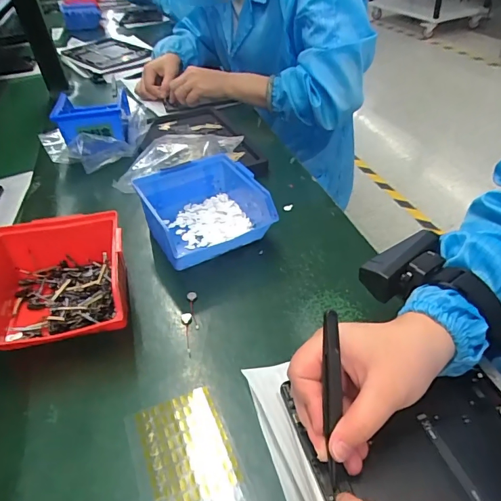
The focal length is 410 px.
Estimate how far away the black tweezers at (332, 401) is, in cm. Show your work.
Opposite edges: (330, 310), (334, 493)
Actual size across the view: about 11.9 cm
Size in pixels = sqrt((334 - 330)^2 + (493 - 310)^2) = 183 px
Depth = focal length * actual size / size in pixels = 410 * 11.9 / 183 = 26.7 cm
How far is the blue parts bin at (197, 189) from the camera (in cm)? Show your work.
Opposite edges: (151, 234), (268, 190)
Actual size across the view: about 14.6 cm
Size in pixels = sqrt((268 - 151)^2 + (234 - 190)^2) = 125 px
Depth = focal length * actual size / size in pixels = 410 * 14.6 / 125 = 47.9 cm
